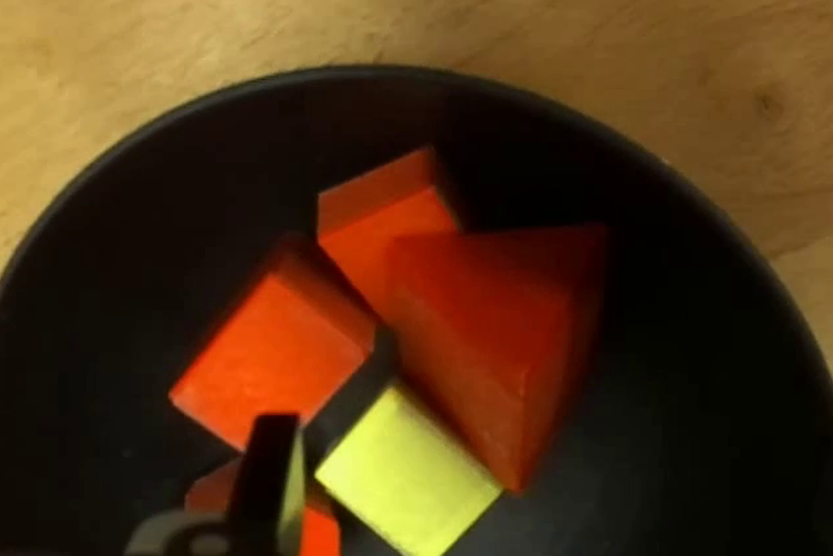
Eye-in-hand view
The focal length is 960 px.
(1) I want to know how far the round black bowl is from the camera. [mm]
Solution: 193mm
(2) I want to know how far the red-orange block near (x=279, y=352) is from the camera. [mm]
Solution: 205mm
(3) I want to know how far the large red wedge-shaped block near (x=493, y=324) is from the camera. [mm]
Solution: 191mm
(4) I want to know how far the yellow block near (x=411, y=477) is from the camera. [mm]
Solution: 213mm
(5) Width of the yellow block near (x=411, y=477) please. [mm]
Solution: 36mm
